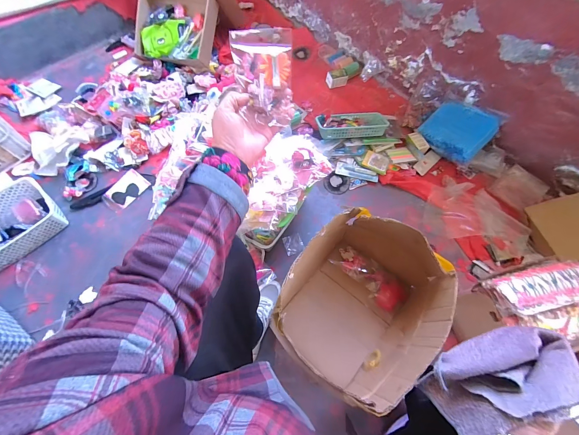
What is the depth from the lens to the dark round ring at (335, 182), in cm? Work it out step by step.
Edge pixels: (324, 183), (350, 183)
Real span across the view ≈ 9.8 cm
Span in pixels = 350 - 324 = 26 px
Focal length ≈ 260 px
Distance = focal length * real span / span in pixels = 260 * 9.8 / 26 = 98.0 cm
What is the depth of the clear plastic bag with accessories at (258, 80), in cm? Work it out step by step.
Edge pixels: (267, 27), (269, 125)
Real span across the view ≈ 14.7 cm
Span in pixels = sqrt((269 - 267)^2 + (125 - 27)^2) = 98 px
Distance = focal length * real span / span in pixels = 260 * 14.7 / 98 = 39.0 cm
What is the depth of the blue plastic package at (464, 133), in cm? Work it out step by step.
Edge pixels: (483, 110), (439, 154)
Real span across the view ≈ 24.2 cm
Span in pixels = sqrt((483 - 439)^2 + (154 - 110)^2) = 62 px
Distance = focal length * real span / span in pixels = 260 * 24.2 / 62 = 101.5 cm
